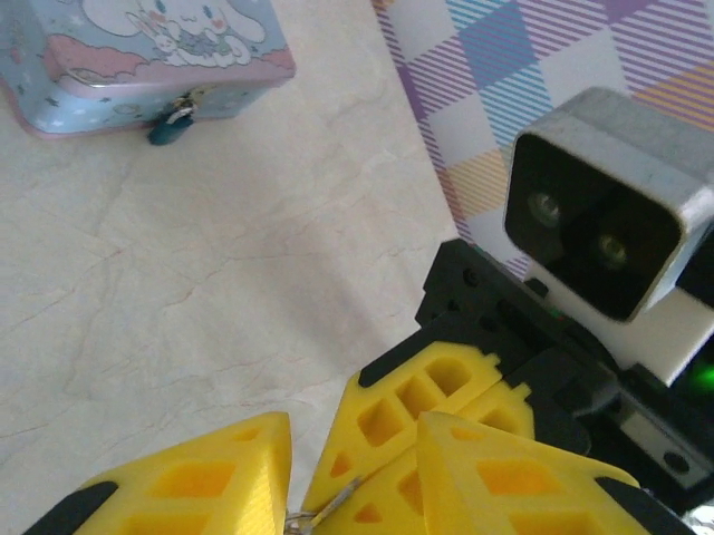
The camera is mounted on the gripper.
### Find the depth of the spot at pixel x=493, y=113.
64.6 centimeters

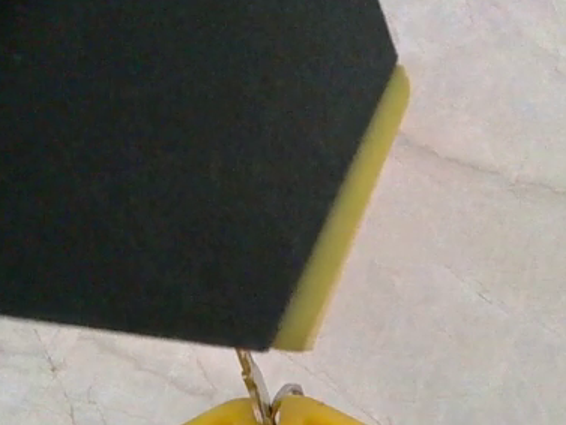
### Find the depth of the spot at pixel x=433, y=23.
38.7 centimeters

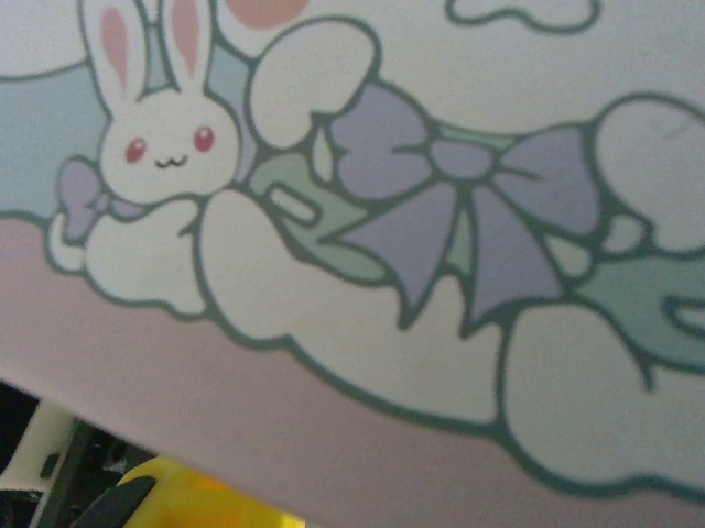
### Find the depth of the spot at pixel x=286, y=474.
6.6 centimeters

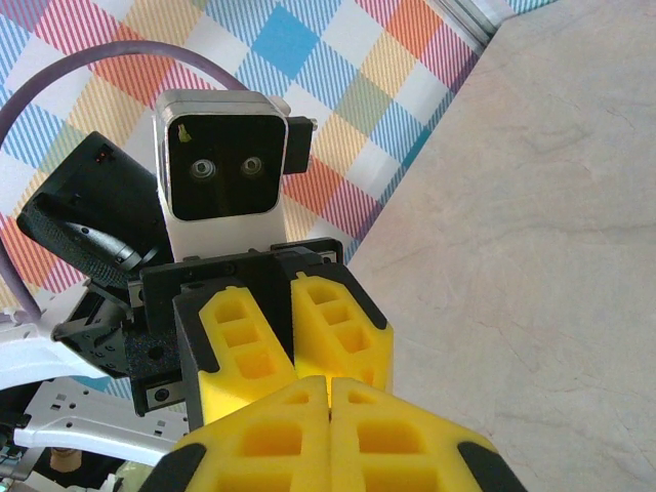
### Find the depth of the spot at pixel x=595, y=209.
38.2 centimeters

